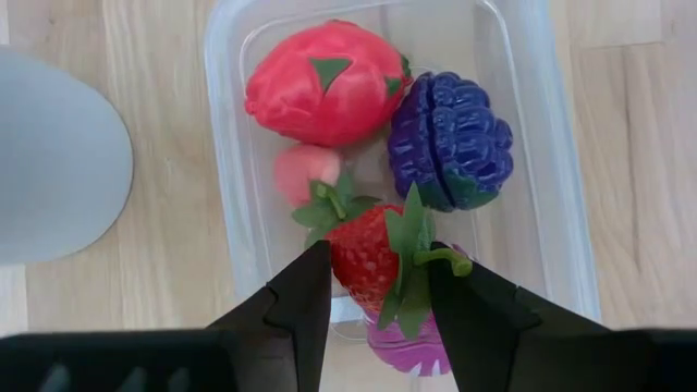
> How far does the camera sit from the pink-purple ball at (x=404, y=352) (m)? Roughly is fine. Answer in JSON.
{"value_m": 0.12}
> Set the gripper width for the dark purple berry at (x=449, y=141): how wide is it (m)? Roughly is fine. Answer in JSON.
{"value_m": 0.05}
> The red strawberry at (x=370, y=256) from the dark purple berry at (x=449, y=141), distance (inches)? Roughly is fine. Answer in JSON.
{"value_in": 2}
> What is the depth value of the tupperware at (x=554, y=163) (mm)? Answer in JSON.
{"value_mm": 176}
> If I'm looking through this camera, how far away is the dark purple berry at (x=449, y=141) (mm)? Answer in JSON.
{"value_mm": 130}
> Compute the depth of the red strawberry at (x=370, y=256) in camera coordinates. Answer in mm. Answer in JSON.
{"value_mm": 103}
